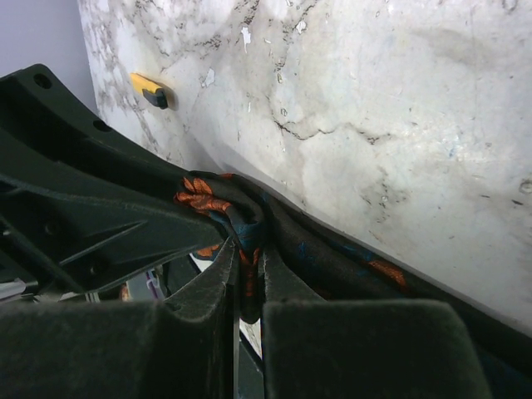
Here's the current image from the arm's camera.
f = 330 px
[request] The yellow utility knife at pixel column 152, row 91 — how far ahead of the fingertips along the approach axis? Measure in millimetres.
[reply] 120
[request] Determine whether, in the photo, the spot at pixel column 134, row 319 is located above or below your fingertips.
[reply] below
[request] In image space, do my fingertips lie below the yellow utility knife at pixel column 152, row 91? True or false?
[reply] true
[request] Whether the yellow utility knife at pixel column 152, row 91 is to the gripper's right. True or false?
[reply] false
